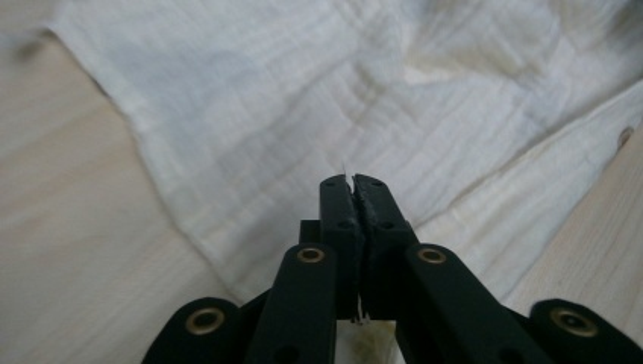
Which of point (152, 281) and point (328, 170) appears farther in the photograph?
point (328, 170)

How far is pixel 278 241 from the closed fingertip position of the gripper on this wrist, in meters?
0.036

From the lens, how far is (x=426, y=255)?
0.074 metres

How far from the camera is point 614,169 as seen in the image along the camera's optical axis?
0.166 metres

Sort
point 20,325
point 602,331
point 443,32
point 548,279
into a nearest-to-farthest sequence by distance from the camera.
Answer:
point 602,331 → point 20,325 → point 548,279 → point 443,32

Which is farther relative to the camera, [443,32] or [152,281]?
[443,32]

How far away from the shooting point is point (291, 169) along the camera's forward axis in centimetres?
14.5

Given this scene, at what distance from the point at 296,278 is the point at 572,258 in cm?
13.9

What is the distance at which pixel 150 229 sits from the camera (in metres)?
0.127

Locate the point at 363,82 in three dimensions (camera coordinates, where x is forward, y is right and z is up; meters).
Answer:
(0.170, 0.021, 0.051)

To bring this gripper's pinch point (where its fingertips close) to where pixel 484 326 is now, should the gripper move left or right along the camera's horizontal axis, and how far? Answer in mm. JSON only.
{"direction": "right", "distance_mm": 16}

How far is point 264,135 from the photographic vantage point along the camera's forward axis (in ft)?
0.492

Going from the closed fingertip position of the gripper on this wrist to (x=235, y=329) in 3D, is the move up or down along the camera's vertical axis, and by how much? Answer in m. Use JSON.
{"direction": "down", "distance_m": 0.018}

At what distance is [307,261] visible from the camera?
7.1 centimetres

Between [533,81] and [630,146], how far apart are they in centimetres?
5.9

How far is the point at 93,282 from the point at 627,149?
255mm

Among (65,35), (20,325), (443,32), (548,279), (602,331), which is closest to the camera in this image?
(602,331)

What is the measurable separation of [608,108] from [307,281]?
21.2cm

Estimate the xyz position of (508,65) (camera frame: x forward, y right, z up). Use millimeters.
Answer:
(189, 108, 67)

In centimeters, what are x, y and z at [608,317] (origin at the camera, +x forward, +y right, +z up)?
(13.3, 11.7, -5.5)

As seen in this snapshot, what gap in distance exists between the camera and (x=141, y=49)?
0.533 ft

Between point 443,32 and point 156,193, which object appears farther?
point 443,32

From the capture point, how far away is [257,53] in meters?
0.170

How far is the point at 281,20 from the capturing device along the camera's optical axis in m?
0.182

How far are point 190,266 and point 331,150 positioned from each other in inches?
2.99

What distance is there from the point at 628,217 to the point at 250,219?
0.175 m

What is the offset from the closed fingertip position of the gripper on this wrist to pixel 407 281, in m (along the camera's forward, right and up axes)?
(-0.042, 0.009, -0.014)
